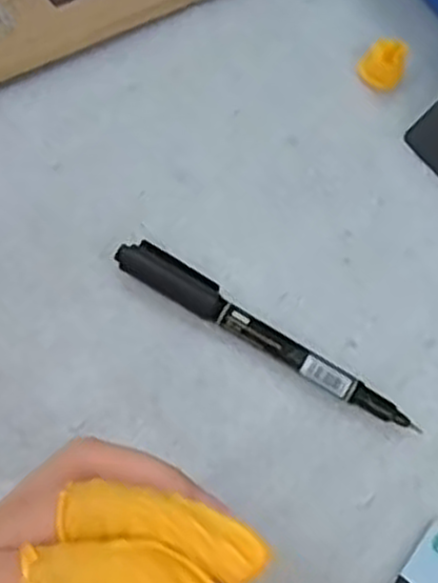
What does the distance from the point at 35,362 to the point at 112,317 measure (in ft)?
0.112

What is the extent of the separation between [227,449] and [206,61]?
17.6cm

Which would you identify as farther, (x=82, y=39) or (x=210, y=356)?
(x=82, y=39)

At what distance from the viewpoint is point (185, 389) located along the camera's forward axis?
32.3 cm

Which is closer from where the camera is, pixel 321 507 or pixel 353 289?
pixel 321 507

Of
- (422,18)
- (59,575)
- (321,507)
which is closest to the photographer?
(59,575)

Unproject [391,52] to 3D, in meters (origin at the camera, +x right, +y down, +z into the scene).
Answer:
(0.079, -0.110, 0.372)

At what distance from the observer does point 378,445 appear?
1.071 feet

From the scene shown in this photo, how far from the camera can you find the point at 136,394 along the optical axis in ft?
1.053

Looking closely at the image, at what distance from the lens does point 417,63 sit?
15.41 inches

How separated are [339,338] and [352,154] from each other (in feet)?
0.286

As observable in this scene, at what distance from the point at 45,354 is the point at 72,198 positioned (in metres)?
0.068

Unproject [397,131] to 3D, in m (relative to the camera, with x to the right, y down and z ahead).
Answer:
(0.082, -0.074, 0.378)

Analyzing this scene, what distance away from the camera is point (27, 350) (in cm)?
32.5

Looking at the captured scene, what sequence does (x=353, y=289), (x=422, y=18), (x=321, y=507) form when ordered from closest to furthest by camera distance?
(x=321, y=507) → (x=353, y=289) → (x=422, y=18)

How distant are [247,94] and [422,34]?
98mm

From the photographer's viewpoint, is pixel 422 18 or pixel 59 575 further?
pixel 422 18

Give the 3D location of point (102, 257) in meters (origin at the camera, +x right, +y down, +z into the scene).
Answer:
(-0.048, -0.014, 0.340)

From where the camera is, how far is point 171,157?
36.1 cm

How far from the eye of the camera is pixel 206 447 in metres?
0.318

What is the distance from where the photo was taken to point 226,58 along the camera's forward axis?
0.379 m

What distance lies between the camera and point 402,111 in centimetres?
38.2

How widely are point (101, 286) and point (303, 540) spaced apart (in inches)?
4.83
